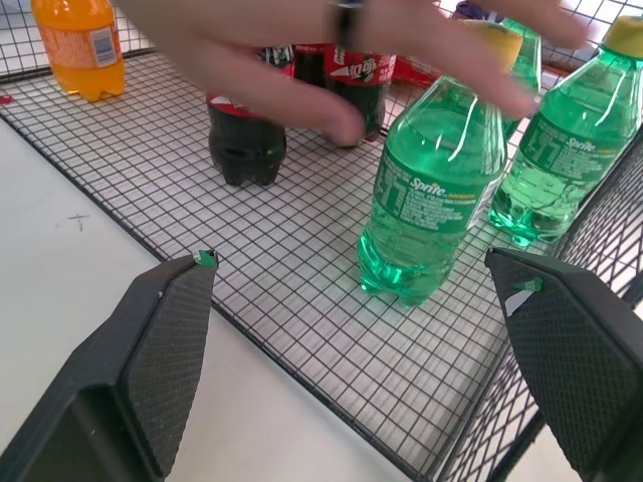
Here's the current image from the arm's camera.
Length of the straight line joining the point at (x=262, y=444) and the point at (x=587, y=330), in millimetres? 171 millimetres.
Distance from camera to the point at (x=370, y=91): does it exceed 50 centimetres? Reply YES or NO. NO.
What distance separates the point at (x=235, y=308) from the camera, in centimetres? 24.6 centimetres.
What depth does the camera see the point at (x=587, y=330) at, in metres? 0.064 metres.
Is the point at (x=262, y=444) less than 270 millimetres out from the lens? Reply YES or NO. YES.
